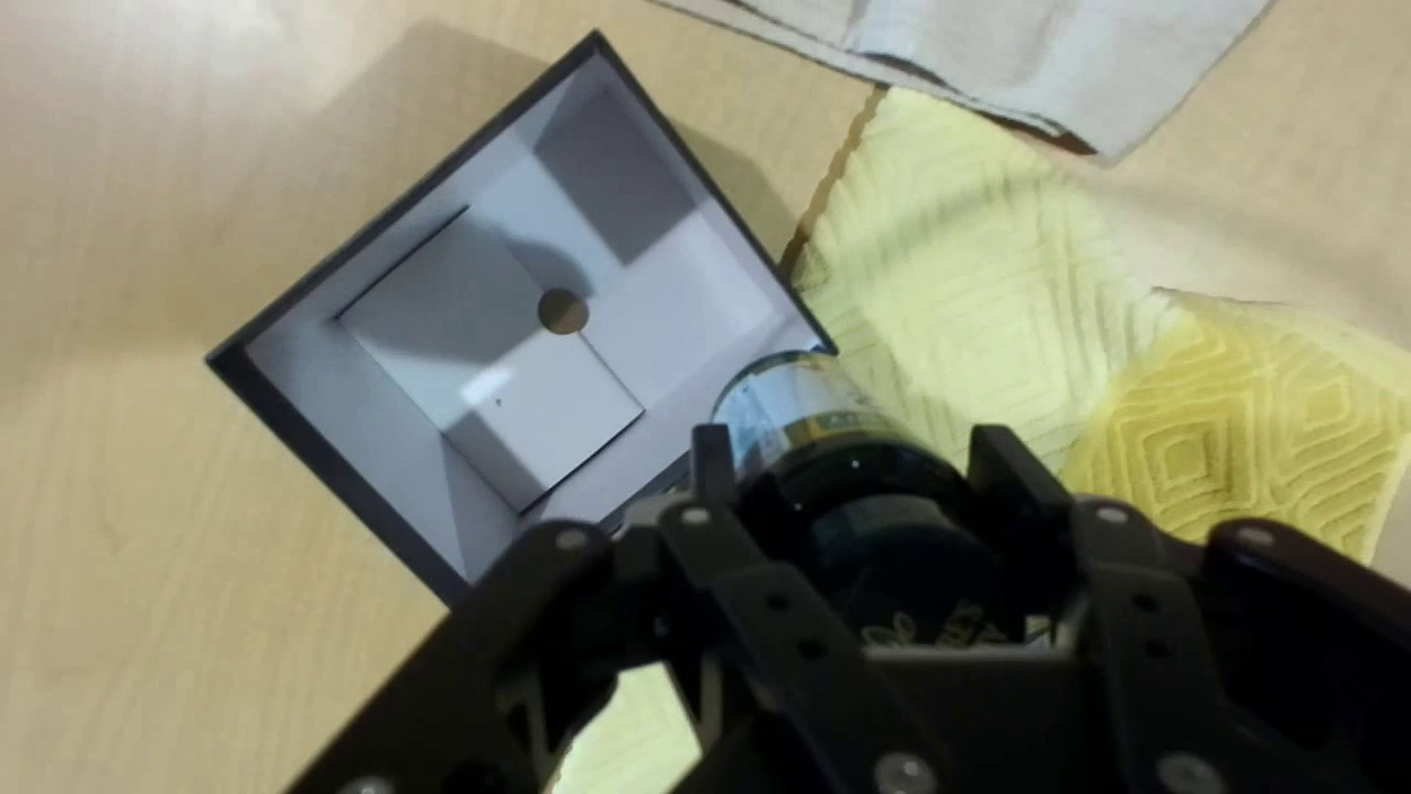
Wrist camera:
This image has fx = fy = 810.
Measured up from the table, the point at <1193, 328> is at 30 mm.
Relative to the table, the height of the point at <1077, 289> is 19 mm.
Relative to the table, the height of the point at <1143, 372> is 20 mm.
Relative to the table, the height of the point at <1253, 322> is 16 mm.
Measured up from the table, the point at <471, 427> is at 0 mm.
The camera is 358 mm above the table.
